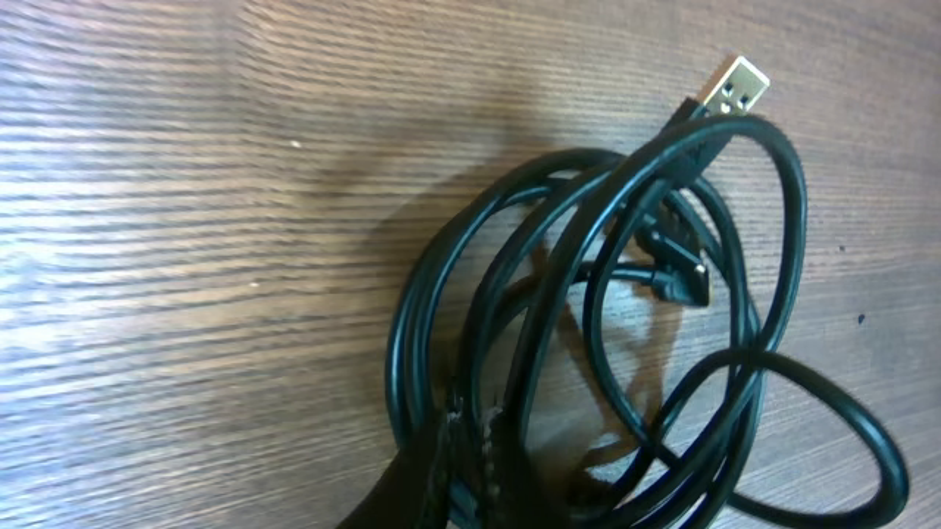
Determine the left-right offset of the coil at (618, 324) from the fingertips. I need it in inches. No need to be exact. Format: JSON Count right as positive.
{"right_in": 2}
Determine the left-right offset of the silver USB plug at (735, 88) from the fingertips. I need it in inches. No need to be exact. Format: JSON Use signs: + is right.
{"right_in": 3}
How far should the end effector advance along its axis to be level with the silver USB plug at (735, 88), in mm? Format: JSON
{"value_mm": 62}
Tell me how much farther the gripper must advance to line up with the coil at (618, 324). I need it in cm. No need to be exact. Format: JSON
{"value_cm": 6}
